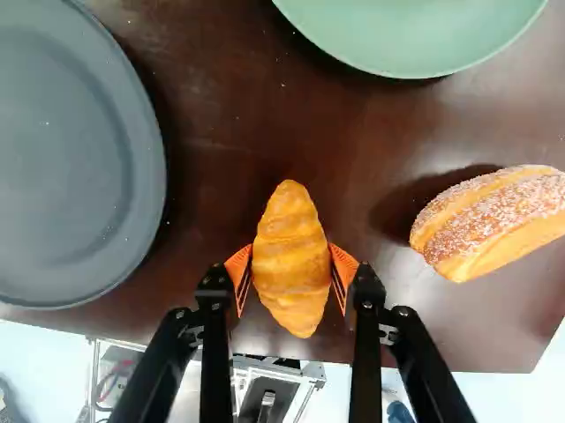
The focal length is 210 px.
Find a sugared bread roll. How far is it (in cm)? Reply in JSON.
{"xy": [491, 219], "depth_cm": 14.3}
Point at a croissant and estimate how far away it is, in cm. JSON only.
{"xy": [291, 253], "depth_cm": 15.4}
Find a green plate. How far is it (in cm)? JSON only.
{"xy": [395, 39], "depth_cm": 15.3}
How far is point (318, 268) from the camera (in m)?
0.159
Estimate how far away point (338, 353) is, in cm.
23.2
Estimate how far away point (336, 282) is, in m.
0.168
